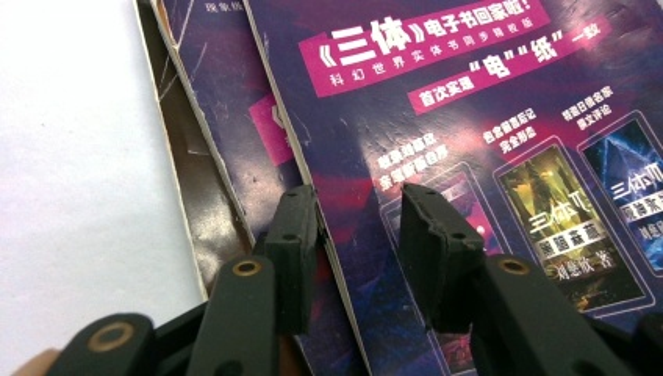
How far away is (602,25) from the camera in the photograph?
16.9 cm

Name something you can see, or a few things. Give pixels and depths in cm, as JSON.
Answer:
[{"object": "pink banner", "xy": [426, 39], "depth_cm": 14.2}]

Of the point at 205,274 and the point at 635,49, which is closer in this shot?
the point at 205,274

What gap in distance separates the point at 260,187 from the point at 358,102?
0.045m

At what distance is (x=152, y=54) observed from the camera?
130 millimetres

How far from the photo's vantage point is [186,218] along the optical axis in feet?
0.382

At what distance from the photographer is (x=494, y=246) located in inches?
4.26

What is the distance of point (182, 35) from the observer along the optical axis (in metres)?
0.115

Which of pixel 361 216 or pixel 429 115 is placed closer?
pixel 361 216

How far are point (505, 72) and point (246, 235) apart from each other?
129 mm

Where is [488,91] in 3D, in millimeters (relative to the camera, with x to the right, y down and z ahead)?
(65, -40, 140)

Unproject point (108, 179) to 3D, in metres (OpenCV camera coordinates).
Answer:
(-0.078, -0.003, 0.118)

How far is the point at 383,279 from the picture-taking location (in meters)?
0.097

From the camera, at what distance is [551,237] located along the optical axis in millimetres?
117

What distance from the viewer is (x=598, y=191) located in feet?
0.431

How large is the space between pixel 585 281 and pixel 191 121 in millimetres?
149

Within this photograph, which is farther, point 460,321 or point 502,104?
point 502,104

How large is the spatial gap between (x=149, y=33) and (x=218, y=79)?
4.8 centimetres
